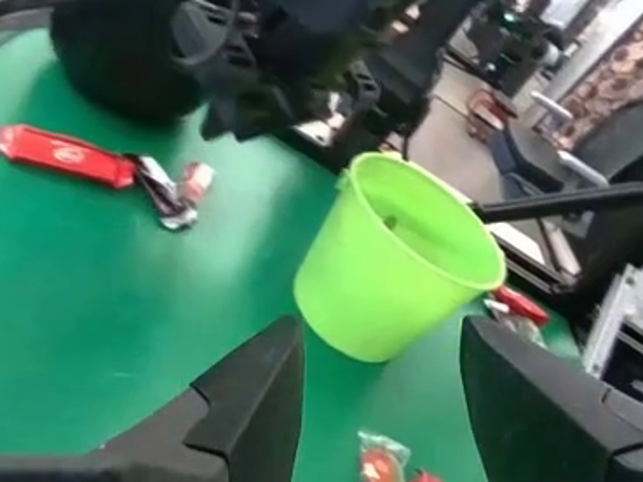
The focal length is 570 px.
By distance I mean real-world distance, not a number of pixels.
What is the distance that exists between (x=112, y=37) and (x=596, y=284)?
0.62 meters

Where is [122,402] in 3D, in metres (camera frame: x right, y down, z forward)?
(-0.109, 0.090, 0.314)

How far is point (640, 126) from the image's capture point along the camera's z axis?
2514 mm

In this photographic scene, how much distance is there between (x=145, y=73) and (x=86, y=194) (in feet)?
0.39

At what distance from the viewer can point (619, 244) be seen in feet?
2.27

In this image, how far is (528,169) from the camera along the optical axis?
233.6cm

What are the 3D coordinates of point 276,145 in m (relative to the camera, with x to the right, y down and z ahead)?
(-0.049, -0.106, 0.629)

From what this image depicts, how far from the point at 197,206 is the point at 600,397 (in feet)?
1.42

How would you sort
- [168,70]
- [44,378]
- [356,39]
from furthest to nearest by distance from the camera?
[168,70]
[356,39]
[44,378]

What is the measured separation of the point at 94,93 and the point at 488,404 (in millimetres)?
481

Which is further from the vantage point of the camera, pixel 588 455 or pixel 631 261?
pixel 631 261

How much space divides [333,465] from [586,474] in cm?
32.0

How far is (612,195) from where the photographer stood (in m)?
0.64

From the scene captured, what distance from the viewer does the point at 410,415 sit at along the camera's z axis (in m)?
0.43

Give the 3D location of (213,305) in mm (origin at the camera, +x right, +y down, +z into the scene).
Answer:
(-76, 46, 405)

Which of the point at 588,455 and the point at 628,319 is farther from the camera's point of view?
the point at 628,319

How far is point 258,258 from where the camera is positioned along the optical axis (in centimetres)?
47.2

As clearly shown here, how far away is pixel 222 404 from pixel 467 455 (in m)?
0.41

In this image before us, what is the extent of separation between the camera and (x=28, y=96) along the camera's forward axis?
46.1cm

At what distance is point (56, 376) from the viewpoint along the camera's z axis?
30.4 cm

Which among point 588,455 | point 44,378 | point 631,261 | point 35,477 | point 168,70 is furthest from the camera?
point 631,261

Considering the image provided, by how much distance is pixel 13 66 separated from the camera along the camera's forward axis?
476mm
